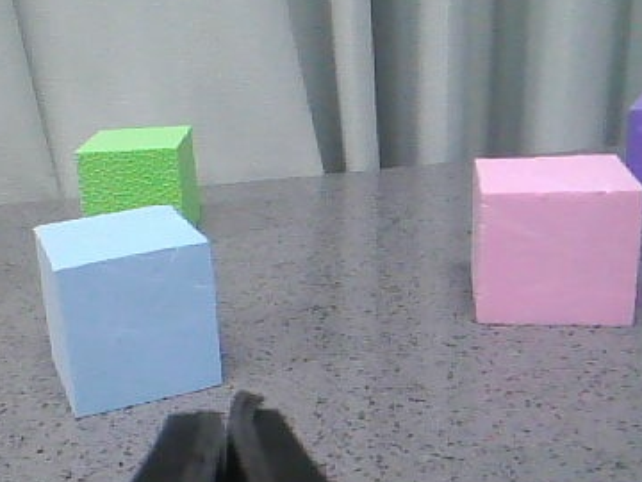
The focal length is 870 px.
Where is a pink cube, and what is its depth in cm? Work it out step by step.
Position in the image: (555, 234)
Opposite edges: (558, 157), (558, 324)
Apparent size = 324 − 157 = 167 px
Real size ≈ 7.6 cm
Distance from the camera = focal length × real size / apparent size = 870 × 7.6 / 167 = 39.6 cm
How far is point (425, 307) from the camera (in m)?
0.404
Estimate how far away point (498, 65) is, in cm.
67.6
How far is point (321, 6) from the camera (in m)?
0.633
